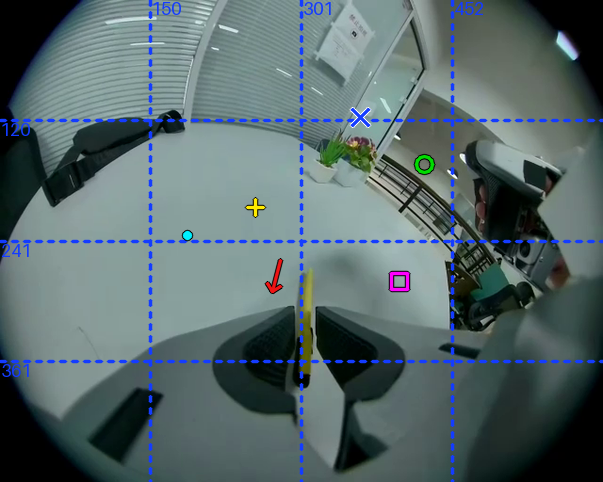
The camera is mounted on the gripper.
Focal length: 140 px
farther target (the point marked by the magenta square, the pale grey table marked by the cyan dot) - The point marked by the magenta square.
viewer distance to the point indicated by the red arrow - 0.119 m.
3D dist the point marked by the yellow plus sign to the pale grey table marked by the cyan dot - 0.093 m.
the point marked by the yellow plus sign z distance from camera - 0.186 m.
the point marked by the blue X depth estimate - 1.049 m.
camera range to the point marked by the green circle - 3.676 m.
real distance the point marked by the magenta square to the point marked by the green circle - 5.903 m.
